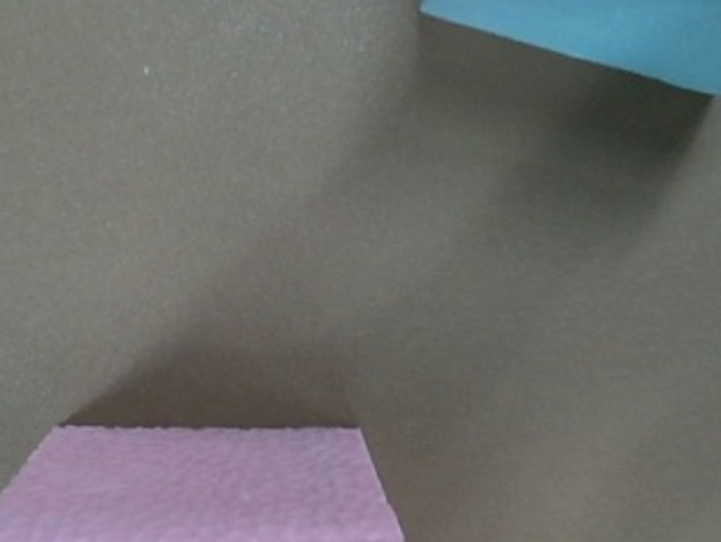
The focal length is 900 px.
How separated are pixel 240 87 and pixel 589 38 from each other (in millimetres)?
61

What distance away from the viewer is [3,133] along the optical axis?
16.3cm

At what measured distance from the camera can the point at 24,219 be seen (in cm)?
16.4

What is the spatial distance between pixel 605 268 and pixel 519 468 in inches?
1.68

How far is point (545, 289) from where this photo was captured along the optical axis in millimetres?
176

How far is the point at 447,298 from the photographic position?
0.174 metres

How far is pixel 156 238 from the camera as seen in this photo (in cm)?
16.7

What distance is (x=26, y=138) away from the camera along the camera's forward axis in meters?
0.163

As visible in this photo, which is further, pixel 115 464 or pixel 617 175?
pixel 617 175

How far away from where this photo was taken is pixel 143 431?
0.548ft

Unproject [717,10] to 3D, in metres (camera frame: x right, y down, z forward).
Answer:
(0.047, -0.034, 0.126)

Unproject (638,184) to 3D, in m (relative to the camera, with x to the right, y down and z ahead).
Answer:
(0.052, -0.016, 0.175)

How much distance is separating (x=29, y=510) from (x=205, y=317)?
0.058 metres

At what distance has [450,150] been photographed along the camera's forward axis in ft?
0.562

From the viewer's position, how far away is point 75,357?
16.8 cm

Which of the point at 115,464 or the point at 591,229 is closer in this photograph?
the point at 115,464

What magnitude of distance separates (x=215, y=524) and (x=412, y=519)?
70mm

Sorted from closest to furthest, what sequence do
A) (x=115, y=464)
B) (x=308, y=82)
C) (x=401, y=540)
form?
(x=401, y=540)
(x=115, y=464)
(x=308, y=82)

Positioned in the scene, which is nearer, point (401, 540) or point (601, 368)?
point (401, 540)

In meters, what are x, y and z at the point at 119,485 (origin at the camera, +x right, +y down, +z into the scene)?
(-0.037, 0.033, 0.133)

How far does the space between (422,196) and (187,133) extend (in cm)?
4.5

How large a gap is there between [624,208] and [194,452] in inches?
3.65

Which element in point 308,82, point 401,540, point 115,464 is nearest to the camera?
point 401,540
